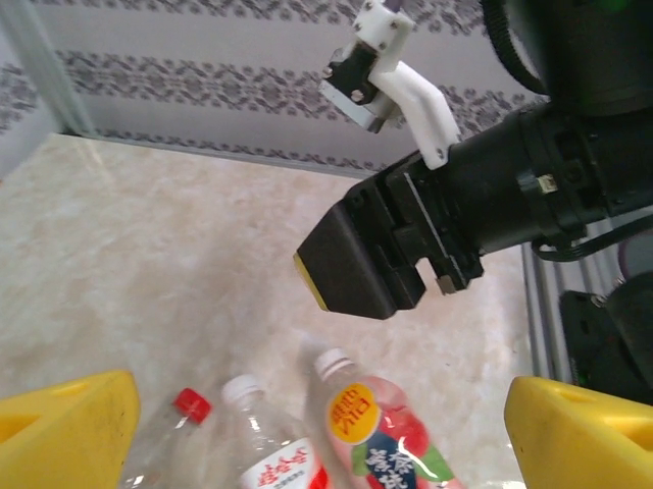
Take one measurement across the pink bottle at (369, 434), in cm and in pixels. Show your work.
Actual size ≈ 6.2 cm
Edge pixels: (338, 455), (410, 409)
Size in pixels = √((410 − 338)² + (455 − 409)²) = 85 px
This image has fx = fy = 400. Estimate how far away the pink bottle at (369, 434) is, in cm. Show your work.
Depth = focal length × actual size / size in pixels = 400 × 6.2 / 85 = 29.2 cm
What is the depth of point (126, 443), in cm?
9.0
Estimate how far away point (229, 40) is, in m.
0.523
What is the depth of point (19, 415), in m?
0.071
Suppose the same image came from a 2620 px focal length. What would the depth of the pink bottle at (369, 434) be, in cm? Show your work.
Depth = focal length × actual size / size in pixels = 2620 × 6.2 / 85 = 191.1 cm
